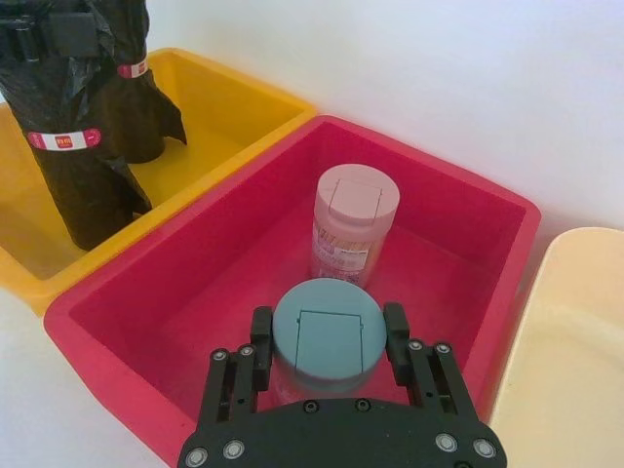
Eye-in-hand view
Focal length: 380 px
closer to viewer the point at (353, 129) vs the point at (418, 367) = point at (418, 367)
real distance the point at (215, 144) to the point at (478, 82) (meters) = 0.232
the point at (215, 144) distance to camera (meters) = 0.365
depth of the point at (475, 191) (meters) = 0.262
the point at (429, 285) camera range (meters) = 0.279
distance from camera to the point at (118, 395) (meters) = 0.149
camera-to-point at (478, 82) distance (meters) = 0.247
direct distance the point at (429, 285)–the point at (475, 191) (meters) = 0.073
